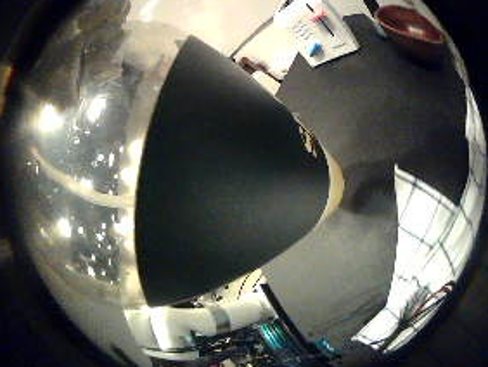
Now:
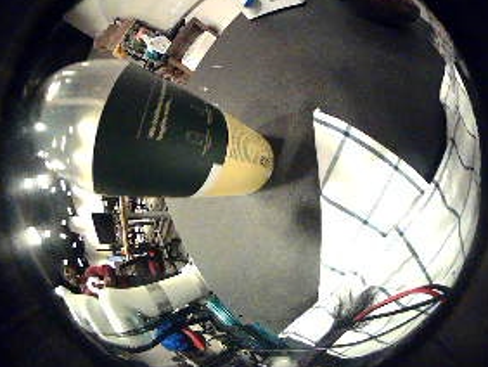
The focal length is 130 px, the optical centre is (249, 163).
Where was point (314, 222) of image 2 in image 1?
[390, 246]
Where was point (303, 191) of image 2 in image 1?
[385, 224]
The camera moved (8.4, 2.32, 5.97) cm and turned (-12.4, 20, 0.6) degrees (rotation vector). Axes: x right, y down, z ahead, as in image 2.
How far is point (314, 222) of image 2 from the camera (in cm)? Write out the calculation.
In image 1: (390, 246)
Lens distortion: too large to triangulate
Depth by eye ≈ 11.7 cm
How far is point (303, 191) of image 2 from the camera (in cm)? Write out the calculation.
In image 1: (385, 224)
Lens distortion: too large to triangulate
Depth by eye ≈ 12.9 cm
